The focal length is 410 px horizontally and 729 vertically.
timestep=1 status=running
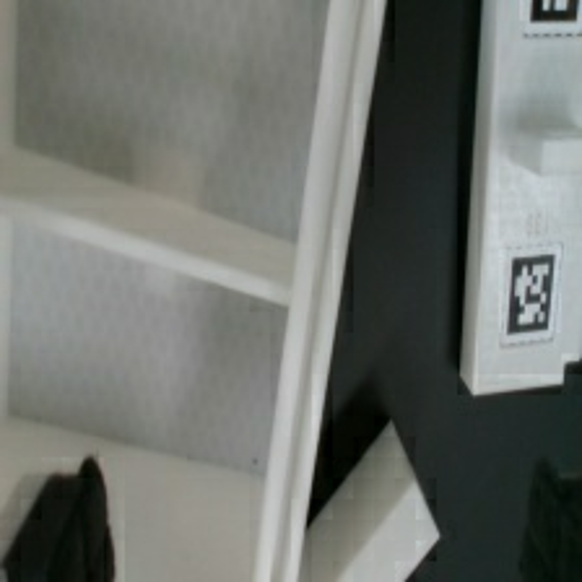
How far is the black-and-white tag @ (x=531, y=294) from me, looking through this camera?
18.1 cm
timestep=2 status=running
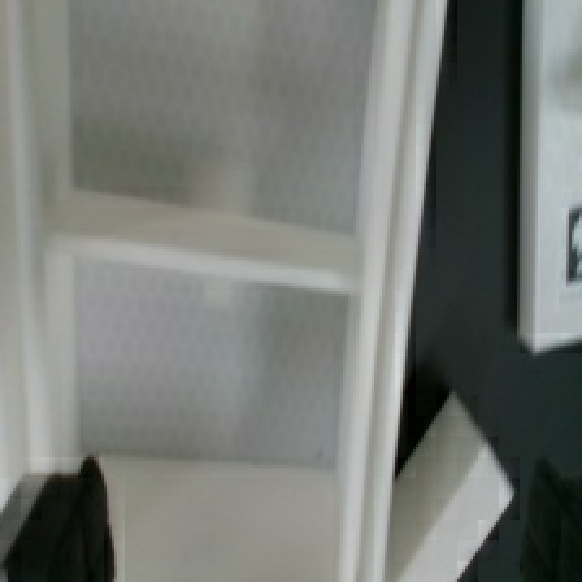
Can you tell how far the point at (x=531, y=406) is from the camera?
20.3 cm
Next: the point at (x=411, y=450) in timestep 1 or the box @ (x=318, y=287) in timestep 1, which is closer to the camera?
the box @ (x=318, y=287) in timestep 1
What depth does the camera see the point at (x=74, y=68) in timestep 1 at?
15.5 cm
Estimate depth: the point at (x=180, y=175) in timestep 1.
16.6 cm
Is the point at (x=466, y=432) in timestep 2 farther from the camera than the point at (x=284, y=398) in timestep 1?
yes
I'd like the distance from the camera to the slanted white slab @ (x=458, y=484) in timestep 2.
17.0 cm
